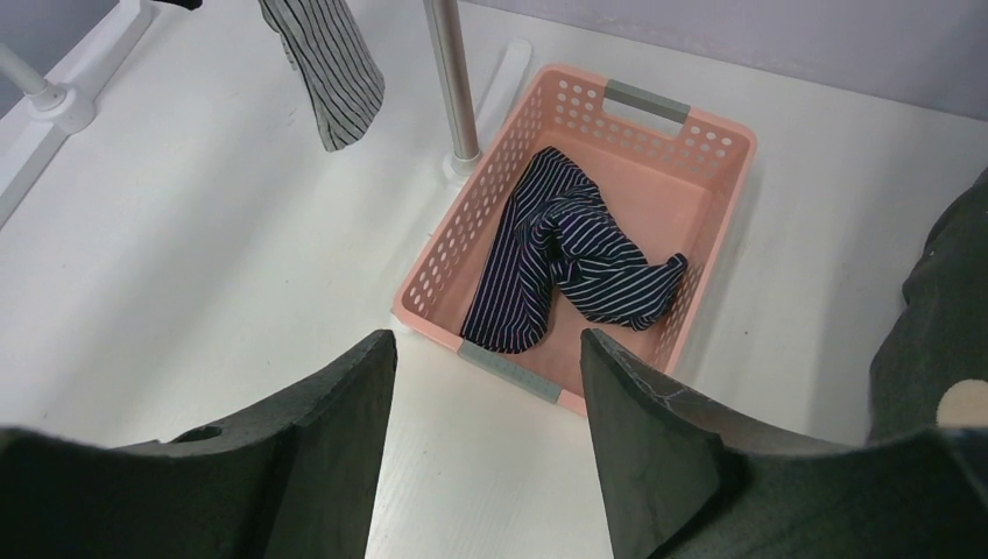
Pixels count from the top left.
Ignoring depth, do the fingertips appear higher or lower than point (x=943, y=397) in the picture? Higher
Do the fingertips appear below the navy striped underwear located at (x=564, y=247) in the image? Yes
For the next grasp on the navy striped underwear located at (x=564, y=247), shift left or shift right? Right
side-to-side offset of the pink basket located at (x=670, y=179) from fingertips Right by 18.7 cm
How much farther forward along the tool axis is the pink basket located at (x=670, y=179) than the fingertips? 32.8 cm
